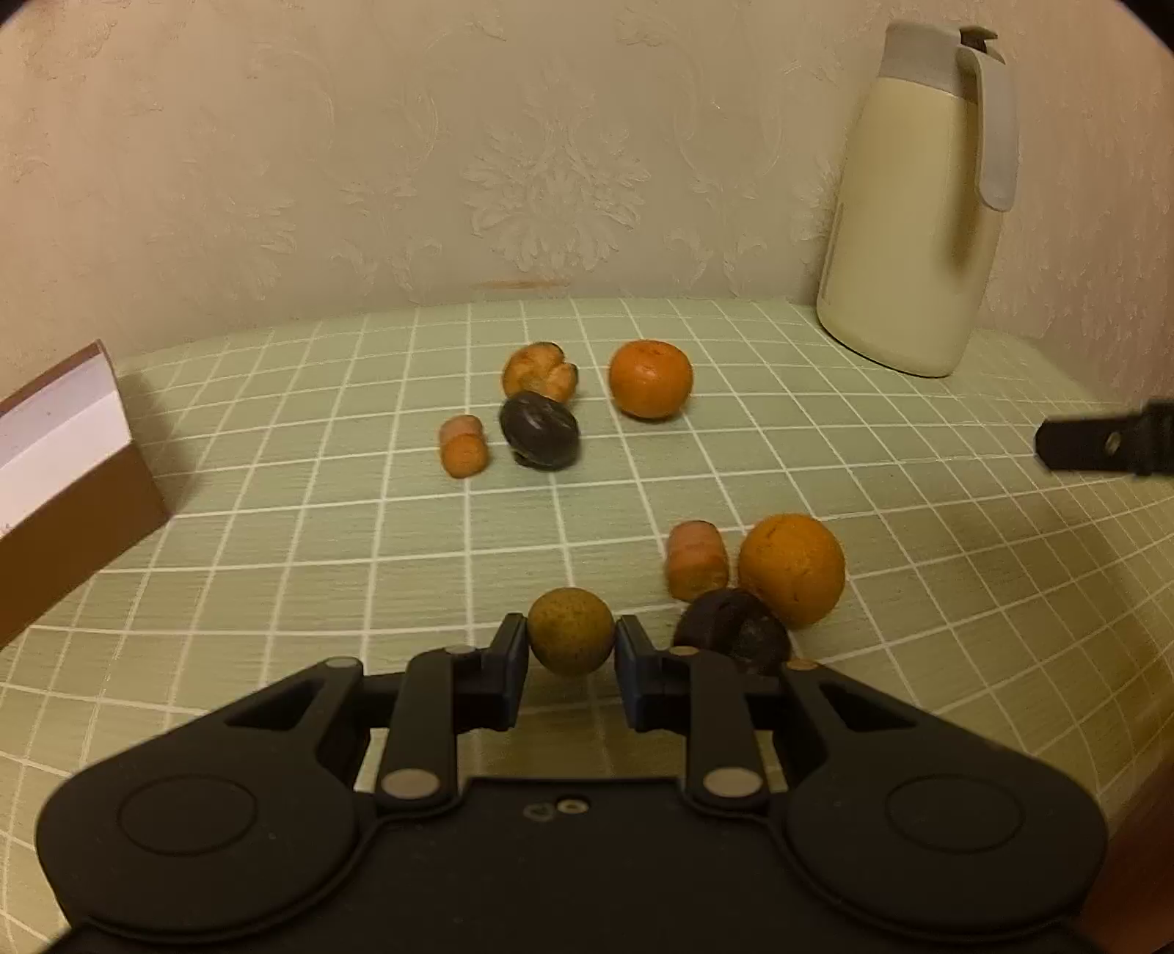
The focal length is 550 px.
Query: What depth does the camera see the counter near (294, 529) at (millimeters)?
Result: 216 mm.
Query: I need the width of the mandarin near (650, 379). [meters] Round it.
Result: 0.04 m.
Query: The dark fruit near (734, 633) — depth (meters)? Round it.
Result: 0.16 m.
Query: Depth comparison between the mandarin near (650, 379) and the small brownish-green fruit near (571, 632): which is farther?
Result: The mandarin.
